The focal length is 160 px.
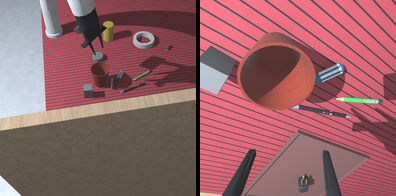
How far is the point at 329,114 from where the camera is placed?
32.5 cm

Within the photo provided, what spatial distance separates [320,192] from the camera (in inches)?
21.07

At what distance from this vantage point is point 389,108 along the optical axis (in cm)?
35.2

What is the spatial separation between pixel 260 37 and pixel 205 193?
52.2cm

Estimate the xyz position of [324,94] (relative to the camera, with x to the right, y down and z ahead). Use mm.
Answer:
(52, -7, 304)

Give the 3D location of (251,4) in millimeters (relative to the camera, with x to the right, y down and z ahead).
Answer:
(-59, -119, 207)

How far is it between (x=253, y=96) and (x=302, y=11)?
13.2 centimetres

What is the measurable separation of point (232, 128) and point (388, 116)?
1.136 ft

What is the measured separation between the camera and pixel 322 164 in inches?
17.23

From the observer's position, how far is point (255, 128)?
0.331m

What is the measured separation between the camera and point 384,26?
24.3cm

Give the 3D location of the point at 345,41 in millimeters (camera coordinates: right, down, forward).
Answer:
(76, -90, 249)

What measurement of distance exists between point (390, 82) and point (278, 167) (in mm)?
333

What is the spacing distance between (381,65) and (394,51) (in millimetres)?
30

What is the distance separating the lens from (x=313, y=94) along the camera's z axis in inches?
11.83

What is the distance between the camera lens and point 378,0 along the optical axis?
0.722ft

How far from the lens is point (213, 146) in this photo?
0.345 metres
